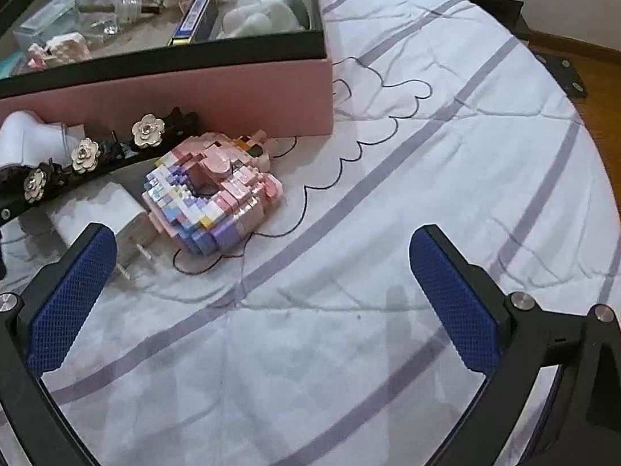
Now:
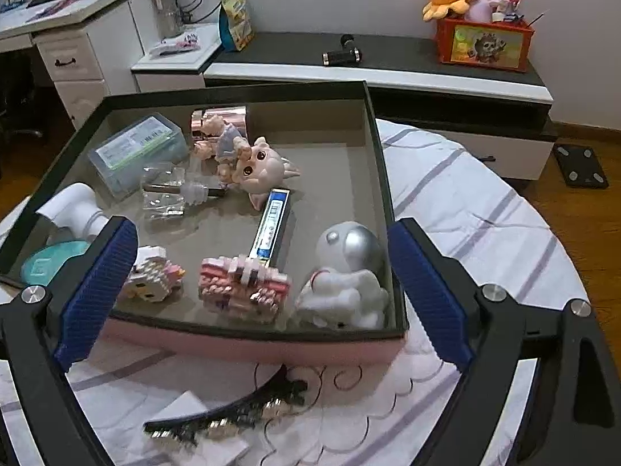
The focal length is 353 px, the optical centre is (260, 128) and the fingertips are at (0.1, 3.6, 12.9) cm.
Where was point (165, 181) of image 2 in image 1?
[101, 2]
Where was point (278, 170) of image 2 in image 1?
out of view
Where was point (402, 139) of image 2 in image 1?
out of view
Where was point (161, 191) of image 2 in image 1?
[96, 11]
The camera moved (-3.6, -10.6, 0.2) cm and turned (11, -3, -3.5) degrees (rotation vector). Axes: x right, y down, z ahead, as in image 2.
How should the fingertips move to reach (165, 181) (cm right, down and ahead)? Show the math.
Match in image 1: (101, 2)
Lens distortion: too large to triangulate
Depth: about 28.6 cm
Right of the camera: about -7.9 cm
Down from the camera: about 4.4 cm
From the fingertips = (right, down, depth) - fingertips = (-7.9, 4.4, 28.6) - (0.1, 3.6, 12.9) = (-8.0, 0.8, 15.7) cm
If I closed now, would that point be between the fingertips? no
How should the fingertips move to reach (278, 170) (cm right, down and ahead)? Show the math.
Match in image 1: out of view, so can't triangulate
Depth: about 27.6 cm
Right of the camera = (x - centre x) * depth / focal length = (278 - 260) * 27.6 / 353 = 1.4 cm
Down from the camera = (y - centre y) * depth / focal length = (170 - 128) * 27.6 / 353 = 3.3 cm
From the fingertips = (right, down, depth) - fingertips = (1.4, 3.3, 27.6) - (0.1, 3.6, 12.9) = (1.3, -0.3, 14.7) cm
If I closed now, would that point be between the fingertips? no
